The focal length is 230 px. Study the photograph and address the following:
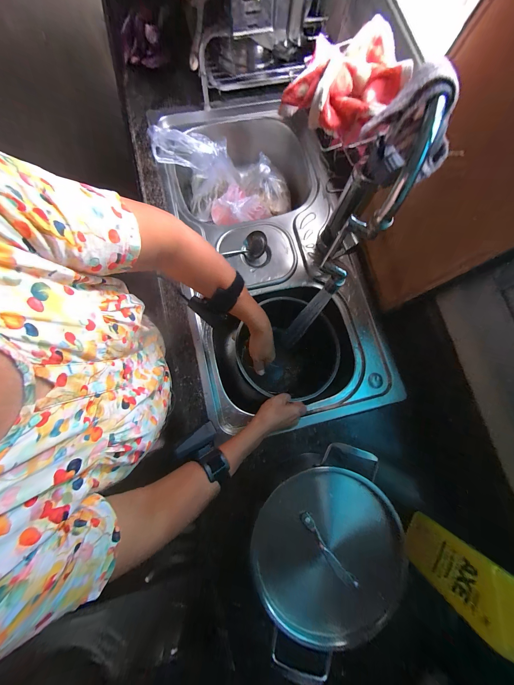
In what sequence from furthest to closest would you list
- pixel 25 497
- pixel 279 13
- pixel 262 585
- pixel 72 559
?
pixel 279 13 → pixel 262 585 → pixel 72 559 → pixel 25 497

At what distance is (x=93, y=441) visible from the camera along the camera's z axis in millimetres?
233

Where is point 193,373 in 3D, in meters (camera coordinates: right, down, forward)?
(-0.136, 0.066, 0.499)

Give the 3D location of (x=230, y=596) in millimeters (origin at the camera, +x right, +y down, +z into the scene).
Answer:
(-46, 451, 416)

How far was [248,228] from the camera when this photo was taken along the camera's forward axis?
584 millimetres

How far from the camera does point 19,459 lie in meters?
0.17

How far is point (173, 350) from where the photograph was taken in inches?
19.82

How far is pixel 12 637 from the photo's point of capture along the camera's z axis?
0.536 ft

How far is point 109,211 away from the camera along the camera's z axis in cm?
22.6

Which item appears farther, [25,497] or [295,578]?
[295,578]

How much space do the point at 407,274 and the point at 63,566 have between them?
634mm

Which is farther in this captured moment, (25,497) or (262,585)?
(262,585)

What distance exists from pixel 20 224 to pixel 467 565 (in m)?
0.66

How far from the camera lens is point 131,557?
0.26 metres

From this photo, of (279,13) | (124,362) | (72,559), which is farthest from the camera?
(279,13)

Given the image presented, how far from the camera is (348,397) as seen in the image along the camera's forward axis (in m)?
0.51

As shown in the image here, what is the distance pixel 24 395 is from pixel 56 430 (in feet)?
0.13

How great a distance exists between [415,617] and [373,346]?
0.64 m

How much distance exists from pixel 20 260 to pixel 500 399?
66.5cm

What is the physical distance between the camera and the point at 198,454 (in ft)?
1.23

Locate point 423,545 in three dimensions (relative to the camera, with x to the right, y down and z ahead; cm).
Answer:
(28.9, 35.2, 40.6)

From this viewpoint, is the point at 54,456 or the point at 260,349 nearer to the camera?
the point at 54,456

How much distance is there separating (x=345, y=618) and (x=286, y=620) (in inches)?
3.35
